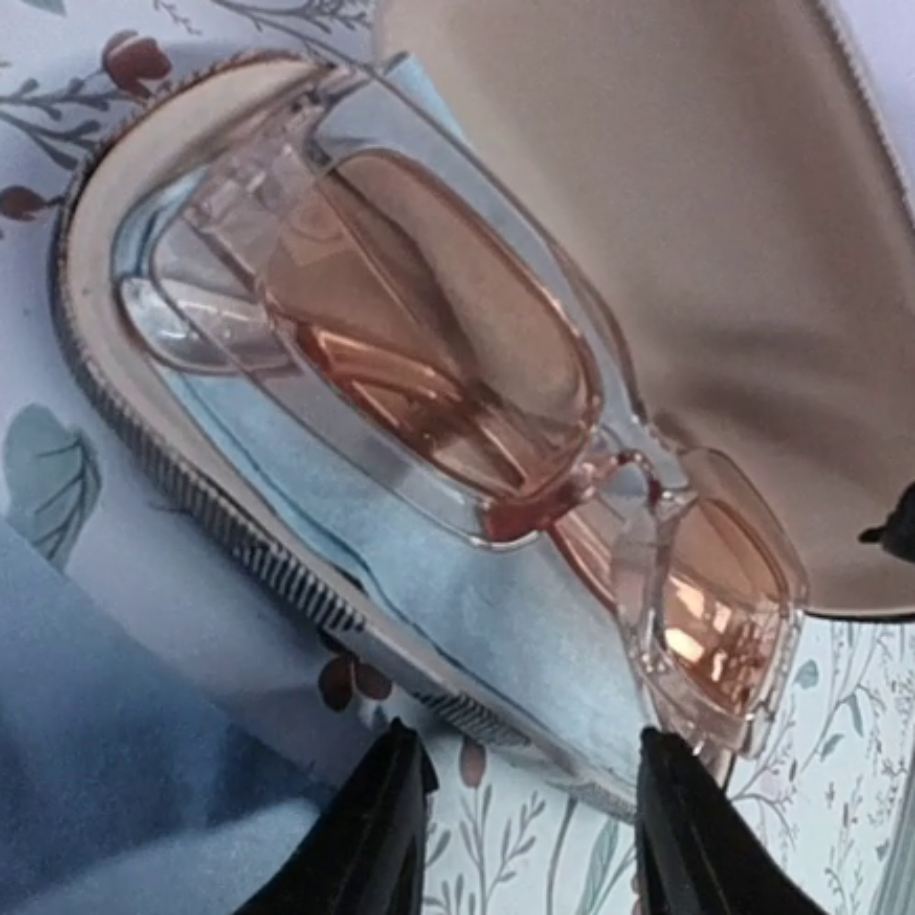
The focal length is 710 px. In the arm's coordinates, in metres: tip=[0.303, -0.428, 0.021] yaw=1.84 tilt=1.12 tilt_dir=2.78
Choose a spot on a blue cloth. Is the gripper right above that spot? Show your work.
Blue cloth: pixel (53, 706)
Going straight down, the gripper lands at: (529, 763)
Offset right in the image ≈ -0.062 m
Offset up in the image ≈ 0.006 m
Image right, in the arm's axes = (cos(yaw), sin(yaw)) = (cos(1.84), sin(1.84)) = (-0.266, 0.964)
Image up, in the arm's axes = (-sin(yaw), cos(yaw)) = (-0.964, -0.266)
Move = offset right * image right + offset up * image up = -0.062 * (-0.266, 0.964) + 0.006 * (-0.964, -0.266) = (0.011, -0.061) m
New position = tip + move = (0.303, -0.428) + (0.011, -0.061) = (0.314, -0.489) m
Length of the move = sqrt(0.011^2 + (-0.061)^2) = 0.062 m
Lined up (within 0.02 m)? 0.062 >= 0.02, so no
